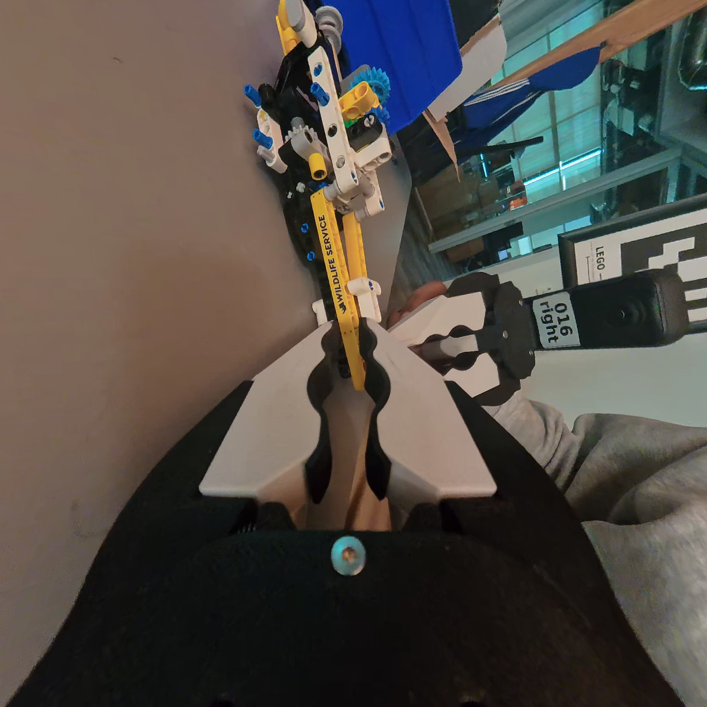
**The grey table near 133,229 is less than 0.07 m from camera, true?**
No

**Is the surface at 62,427 or is the surface at 619,338 the farther one from the camera? Answer in a sentence.**
Between the surface at 62,427 and the surface at 619,338, the object deeper in the scene is the surface at 619,338.

**hey which is further back, the surface at 352,454 or the surface at 543,9
Answer in a sentence.**
Between the surface at 352,454 and the surface at 543,9, the greater distance from the camera belongs to the surface at 543,9.

**In this picture, how far from the camera is the surface at 268,424? Answer in a sentence.**
From the look of it, the surface at 268,424 is 0.080 m from the camera.

